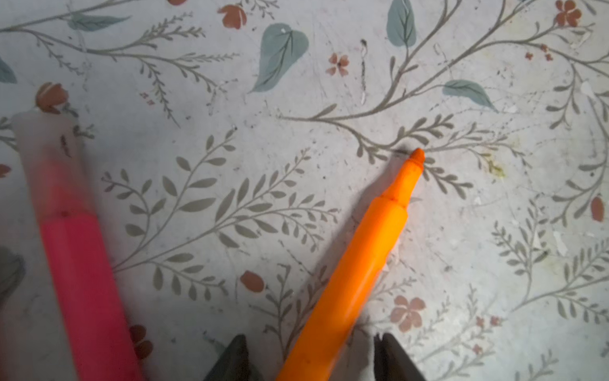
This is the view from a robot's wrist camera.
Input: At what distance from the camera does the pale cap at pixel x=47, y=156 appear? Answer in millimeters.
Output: 94 mm
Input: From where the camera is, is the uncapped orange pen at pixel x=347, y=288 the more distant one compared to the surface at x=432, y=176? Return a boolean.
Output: false
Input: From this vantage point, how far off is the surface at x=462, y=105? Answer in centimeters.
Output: 12.1 cm
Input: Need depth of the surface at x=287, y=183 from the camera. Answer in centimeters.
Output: 10.9 cm
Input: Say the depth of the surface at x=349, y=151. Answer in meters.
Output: 0.114 m
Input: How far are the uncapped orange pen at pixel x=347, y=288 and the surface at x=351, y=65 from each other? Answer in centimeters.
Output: 8.9 cm
